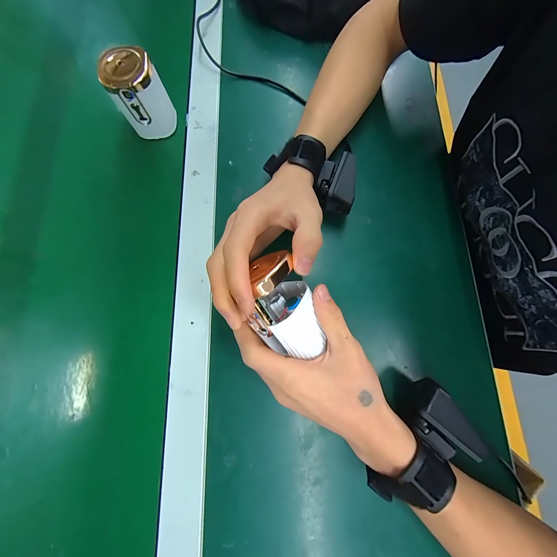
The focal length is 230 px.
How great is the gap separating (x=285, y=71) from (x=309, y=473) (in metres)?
0.503

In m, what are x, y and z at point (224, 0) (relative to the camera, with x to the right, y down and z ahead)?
(-0.082, -0.422, 0.357)

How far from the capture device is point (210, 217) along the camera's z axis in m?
0.286

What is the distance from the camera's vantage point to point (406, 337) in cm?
26.1

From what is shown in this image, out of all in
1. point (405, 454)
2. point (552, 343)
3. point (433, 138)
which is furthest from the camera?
point (433, 138)

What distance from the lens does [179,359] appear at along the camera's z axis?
25.2 centimetres

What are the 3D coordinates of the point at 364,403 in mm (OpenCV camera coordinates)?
(67, 97, 183)

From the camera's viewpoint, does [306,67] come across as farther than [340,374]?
Yes

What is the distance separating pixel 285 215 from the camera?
198 mm

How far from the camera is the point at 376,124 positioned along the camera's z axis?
1.009 feet

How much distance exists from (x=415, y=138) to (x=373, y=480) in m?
0.394

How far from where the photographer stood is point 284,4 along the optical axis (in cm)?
31.9

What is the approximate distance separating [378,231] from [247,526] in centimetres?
33.1

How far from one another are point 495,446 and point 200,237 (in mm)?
364

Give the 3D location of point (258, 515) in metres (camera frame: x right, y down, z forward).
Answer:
(-0.019, 0.222, 0.221)

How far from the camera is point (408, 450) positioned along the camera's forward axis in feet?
0.595

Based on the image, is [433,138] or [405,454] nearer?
[405,454]

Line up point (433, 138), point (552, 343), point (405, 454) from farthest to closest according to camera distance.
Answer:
1. point (433, 138)
2. point (552, 343)
3. point (405, 454)

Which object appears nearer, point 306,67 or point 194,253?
point 194,253

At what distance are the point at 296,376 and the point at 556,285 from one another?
216 millimetres

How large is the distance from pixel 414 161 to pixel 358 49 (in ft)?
0.472

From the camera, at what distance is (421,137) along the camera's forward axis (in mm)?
317

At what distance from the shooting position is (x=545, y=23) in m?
0.172
